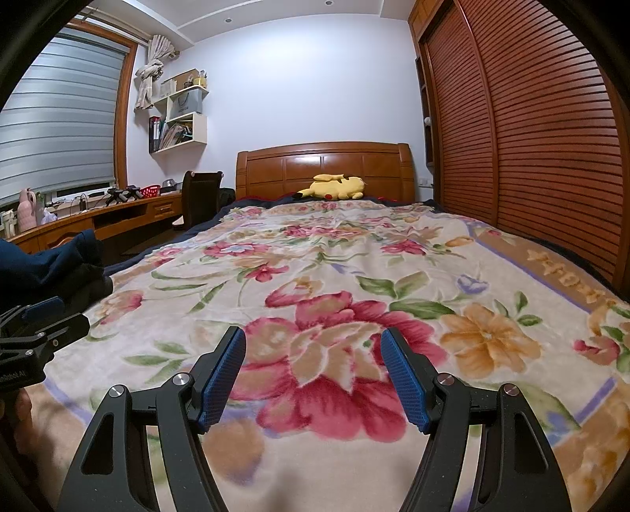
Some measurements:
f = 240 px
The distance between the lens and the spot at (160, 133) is 171.5 cm.
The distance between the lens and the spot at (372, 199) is 164.7 cm.
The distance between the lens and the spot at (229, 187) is 202.8 cm.
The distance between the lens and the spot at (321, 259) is 62.2 cm.
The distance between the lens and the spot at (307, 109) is 175.0 cm.
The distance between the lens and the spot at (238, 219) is 147.5 cm.
